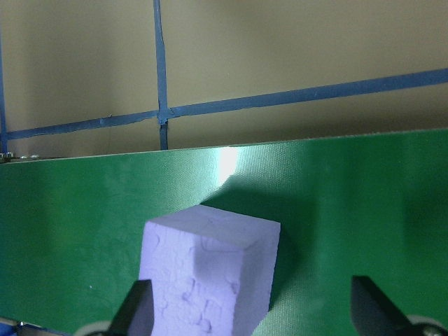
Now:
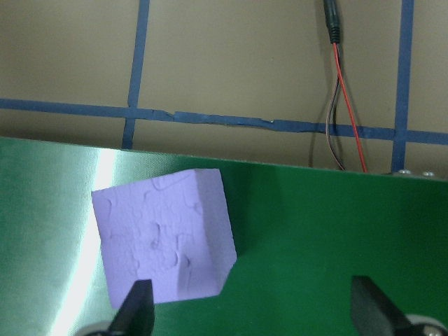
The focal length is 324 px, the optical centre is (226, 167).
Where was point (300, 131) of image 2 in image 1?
out of view
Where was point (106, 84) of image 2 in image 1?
[416, 41]
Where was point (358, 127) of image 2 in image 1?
out of view
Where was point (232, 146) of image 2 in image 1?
out of view
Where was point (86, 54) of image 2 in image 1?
[376, 10]
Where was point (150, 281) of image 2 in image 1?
on the gripper
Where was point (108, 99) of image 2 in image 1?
[424, 61]
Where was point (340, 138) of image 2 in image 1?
out of view
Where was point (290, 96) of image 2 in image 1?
out of view
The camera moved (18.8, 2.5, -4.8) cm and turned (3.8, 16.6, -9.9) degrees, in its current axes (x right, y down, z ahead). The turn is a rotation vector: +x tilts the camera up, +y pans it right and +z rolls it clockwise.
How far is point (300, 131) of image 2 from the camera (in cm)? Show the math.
In image 1: out of view, so can't triangulate
Depth by eye: about 28.1 cm
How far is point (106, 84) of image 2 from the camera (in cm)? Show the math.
In image 1: (416, 41)
Lens distortion: small
With the camera's turn undone = (416, 41) rotated by (-3.8, -16.6, 9.9) degrees = (317, 100)
Disparity in x = 317 - 106 = 211 px
Pixels from centre = 317 - 226 = 91 px
Depth = (focal length * move right - pixels from centre * move ahead) / disparity = (324 * 18.8 - 91 * (-4.8)) / 211 = (6091.2 - (-436.8)) / 211 = 6528 / 211 = 30.9 cm
